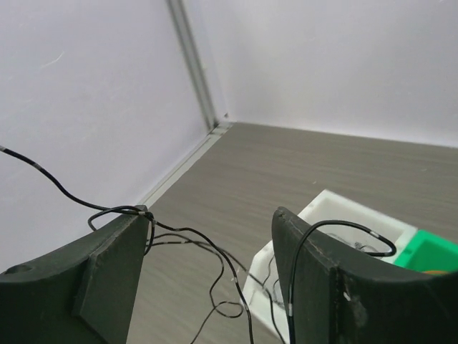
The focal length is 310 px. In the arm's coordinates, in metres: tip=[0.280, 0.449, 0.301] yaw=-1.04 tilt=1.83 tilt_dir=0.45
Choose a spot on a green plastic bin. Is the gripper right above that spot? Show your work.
Green plastic bin: at (431, 254)
Spot straight below the gripper: below the image
Offset right in the image ≈ 0.184 m
Offset up in the image ≈ 0.106 m
Image right, in the arm's axes = (cos(yaw), sin(yaw)) = (cos(-1.04), sin(-1.04)) = (0.506, -0.862)
Image up, in the arm's axes = (-sin(yaw), cos(yaw)) = (0.862, 0.506)
Move = offset right * image right + offset up * image up = 0.184 * (0.506, -0.862) + 0.106 * (0.862, 0.506) = (0.184, -0.105) m
Goal = tip + move = (0.280, 0.449) + (0.184, -0.105) = (0.464, 0.344) m
Length of the move = sqrt(0.184^2 + (-0.105)^2) = 0.212 m
Lined up (within 0.02 m)? 0.212 >= 0.02, so no
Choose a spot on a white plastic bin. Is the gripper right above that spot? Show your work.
White plastic bin: at (330, 207)
Spot straight below the gripper: below the image
Offset right in the image ≈ 0.108 m
Offset up in the image ≈ 0.202 m
Image right, in the arm's axes = (cos(yaw), sin(yaw)) = (cos(-1.04), sin(-1.04)) = (0.506, -0.862)
Image up, in the arm's axes = (-sin(yaw), cos(yaw)) = (0.862, 0.506)
Move = offset right * image right + offset up * image up = 0.108 * (0.506, -0.862) + 0.202 * (0.862, 0.506) = (0.229, 0.009) m
Goal = tip + move = (0.280, 0.449) + (0.229, 0.009) = (0.509, 0.458) m
Length of the move = sqrt(0.229^2 + 0.009^2) = 0.229 m
Lined up (within 0.02 m)? 0.229 >= 0.02, so no
